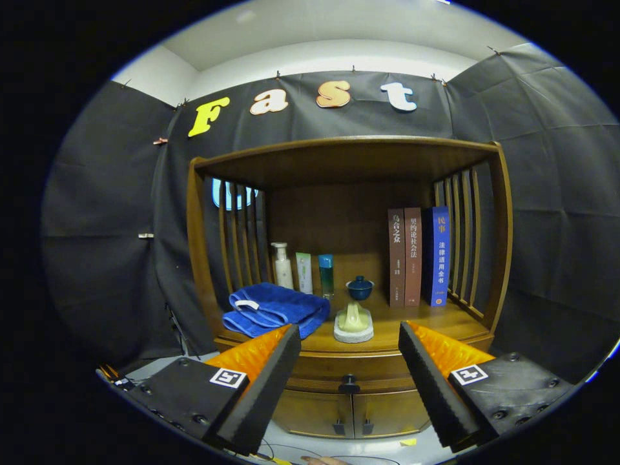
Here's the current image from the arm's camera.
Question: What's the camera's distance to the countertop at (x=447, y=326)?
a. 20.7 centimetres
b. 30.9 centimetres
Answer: b.

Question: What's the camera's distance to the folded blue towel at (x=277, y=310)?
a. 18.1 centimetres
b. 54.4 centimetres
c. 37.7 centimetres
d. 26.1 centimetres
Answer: c.

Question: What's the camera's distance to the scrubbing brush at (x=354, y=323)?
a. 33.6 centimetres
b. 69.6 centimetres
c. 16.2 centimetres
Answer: a.

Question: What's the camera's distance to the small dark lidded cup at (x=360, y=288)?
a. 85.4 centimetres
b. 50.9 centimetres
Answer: b.

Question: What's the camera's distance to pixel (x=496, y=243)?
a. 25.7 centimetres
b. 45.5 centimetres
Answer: a.

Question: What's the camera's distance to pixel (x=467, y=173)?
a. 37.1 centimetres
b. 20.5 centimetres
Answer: a.

